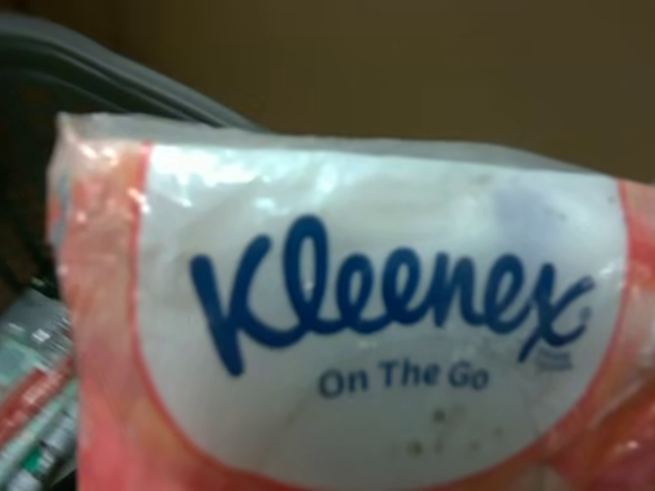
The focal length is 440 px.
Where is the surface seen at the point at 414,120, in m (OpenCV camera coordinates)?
(0.095, -0.136, 0.476)

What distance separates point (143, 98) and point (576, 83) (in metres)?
0.350

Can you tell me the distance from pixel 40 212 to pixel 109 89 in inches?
6.85

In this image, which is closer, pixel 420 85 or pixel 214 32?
pixel 420 85

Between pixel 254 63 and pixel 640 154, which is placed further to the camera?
pixel 254 63

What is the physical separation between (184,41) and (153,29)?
0.044 metres

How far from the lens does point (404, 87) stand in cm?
45.2

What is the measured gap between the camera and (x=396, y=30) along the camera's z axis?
412 mm

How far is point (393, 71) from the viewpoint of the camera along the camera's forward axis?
44.4 cm

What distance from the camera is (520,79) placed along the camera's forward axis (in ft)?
1.288

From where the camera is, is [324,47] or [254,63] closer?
[324,47]

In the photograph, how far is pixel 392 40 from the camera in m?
0.421

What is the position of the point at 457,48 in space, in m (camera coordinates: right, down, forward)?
(0.120, -0.181, 0.398)

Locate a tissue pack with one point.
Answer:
(385, 314)

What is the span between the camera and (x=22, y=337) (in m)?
0.418

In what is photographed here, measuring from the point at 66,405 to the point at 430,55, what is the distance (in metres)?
0.452

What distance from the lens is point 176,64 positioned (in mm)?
569

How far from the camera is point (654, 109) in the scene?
357mm
